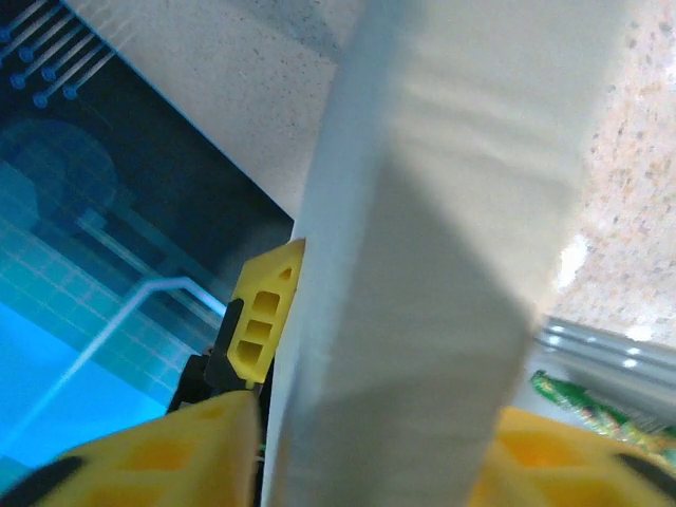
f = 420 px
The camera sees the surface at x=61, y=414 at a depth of 0.680 meters.
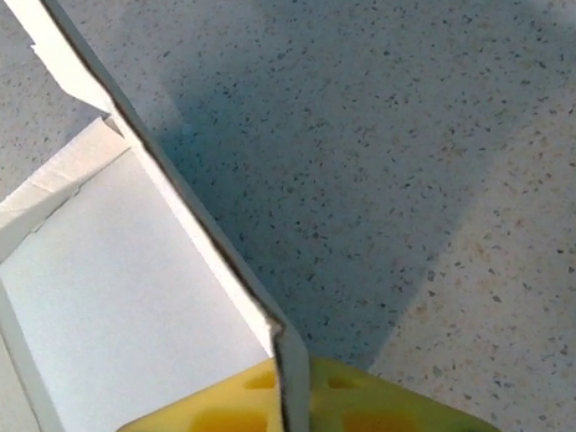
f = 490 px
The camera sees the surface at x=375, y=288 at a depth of 0.222 meters.
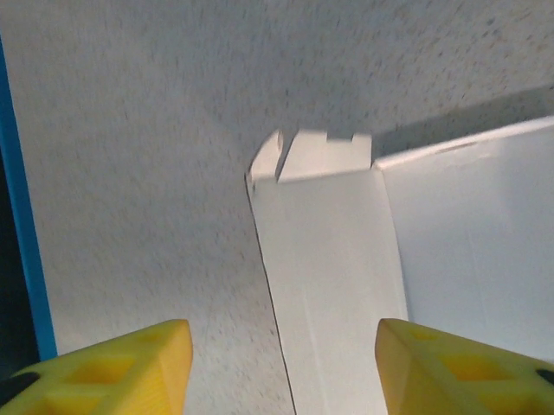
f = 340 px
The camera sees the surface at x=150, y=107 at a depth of 0.394 meters.
